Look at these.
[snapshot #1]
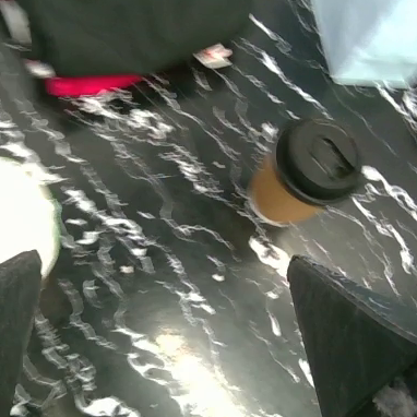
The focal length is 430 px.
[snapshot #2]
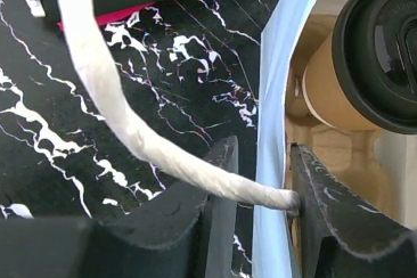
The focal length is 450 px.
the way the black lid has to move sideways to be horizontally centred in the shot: left.
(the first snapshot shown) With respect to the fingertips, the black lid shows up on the right side of the frame.
